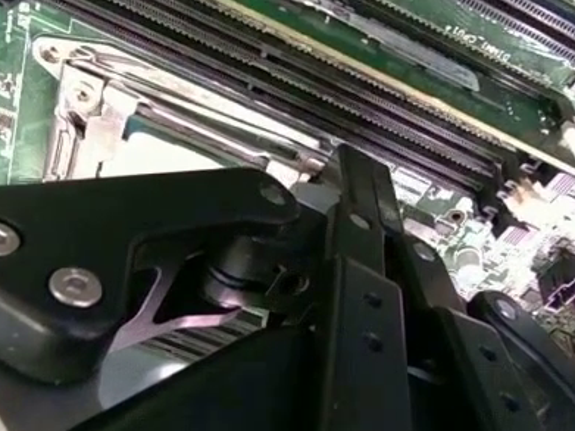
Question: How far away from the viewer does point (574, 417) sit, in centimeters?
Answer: I'd say 10.0 centimeters.

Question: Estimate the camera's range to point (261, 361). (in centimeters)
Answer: Point (261, 361) sits about 8.2 centimeters away.

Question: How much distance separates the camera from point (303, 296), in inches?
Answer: Its depth is about 4.4 inches.

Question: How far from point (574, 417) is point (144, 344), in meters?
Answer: Roughly 0.176 meters in a straight line.

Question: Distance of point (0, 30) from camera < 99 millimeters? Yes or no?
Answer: no

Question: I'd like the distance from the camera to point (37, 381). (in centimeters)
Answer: It's roughly 7.4 centimeters from the lens.

